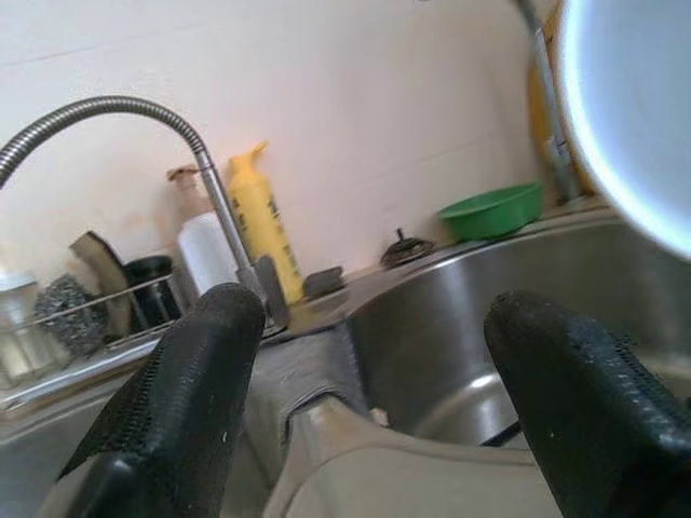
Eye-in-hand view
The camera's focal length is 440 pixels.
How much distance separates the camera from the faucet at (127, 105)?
37.4 centimetres
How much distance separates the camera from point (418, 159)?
63.2 centimetres
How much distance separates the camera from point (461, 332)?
51.7 centimetres
